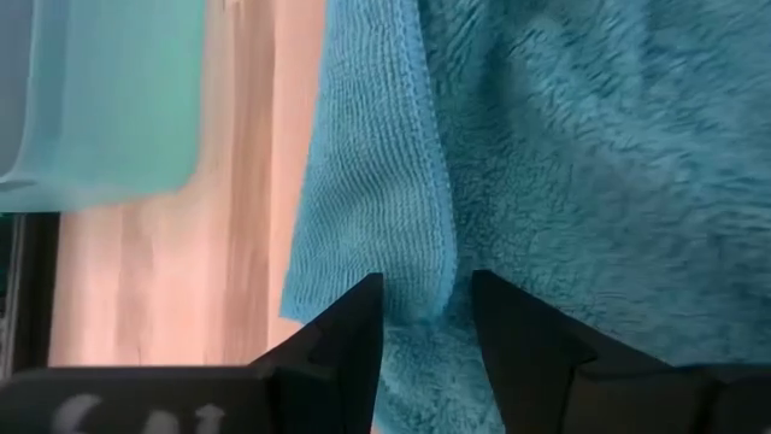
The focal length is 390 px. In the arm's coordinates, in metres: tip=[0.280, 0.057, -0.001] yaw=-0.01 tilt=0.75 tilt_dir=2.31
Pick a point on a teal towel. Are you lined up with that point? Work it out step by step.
Teal towel: at (542, 142)
Going straight down, the gripper lands at: (425, 289)
Offset right in the image ≈ 0.033 m
Offset up in the image ≈ 0.037 m
Image right, in the arm's axes = (cos(yaw), sin(yaw)) = (cos(-0.01), sin(-0.01)) = (1.000, -0.010)
Image up, in the arm's axes = (-sin(yaw), cos(yaw)) = (0.010, 1.000)
Move = offset right · image right + offset up · image up = 0.033 · (1.000, -0.010) + 0.037 · (0.010, 1.000) = (0.033, 0.037) m
Target = tip + move = (0.280, 0.057) + (0.033, 0.037) = (0.313, 0.094) m
Length of the move = √(0.033² + 0.037²) = 0.050 m
Lined up (within 0.02 m)? 0.050 ≥ 0.02, so no
